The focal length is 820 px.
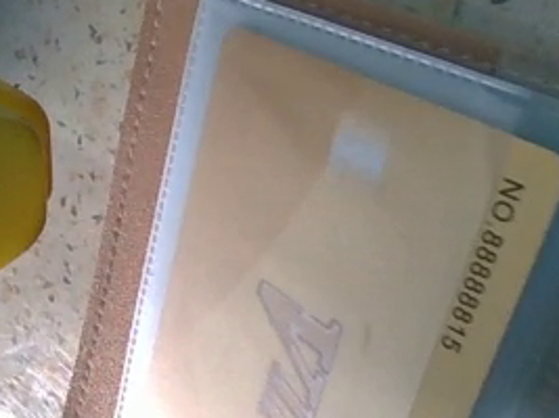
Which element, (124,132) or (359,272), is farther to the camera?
(124,132)

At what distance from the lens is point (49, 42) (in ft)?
0.519

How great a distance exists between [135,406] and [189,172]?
0.048m

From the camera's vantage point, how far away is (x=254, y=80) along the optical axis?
12.0cm

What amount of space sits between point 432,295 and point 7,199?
0.182ft

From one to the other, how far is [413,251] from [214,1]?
0.048 meters

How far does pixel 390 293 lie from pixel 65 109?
0.080 metres

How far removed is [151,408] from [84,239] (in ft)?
0.122

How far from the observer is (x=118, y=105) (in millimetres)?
151

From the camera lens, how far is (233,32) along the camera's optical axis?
0.121m

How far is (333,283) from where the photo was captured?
0.118 metres

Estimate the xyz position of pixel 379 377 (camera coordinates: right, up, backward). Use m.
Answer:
(0.014, -0.024, -0.116)

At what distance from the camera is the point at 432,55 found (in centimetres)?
10.7

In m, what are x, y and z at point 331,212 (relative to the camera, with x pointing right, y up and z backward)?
(0.007, 0.000, -0.116)

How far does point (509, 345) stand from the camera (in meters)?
0.106

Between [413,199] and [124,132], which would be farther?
[124,132]

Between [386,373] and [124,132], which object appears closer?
[386,373]

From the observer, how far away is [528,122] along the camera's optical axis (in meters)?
0.101

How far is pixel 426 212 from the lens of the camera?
0.108m

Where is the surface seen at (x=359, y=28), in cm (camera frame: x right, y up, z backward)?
(1.1, 2.5, -11.5)
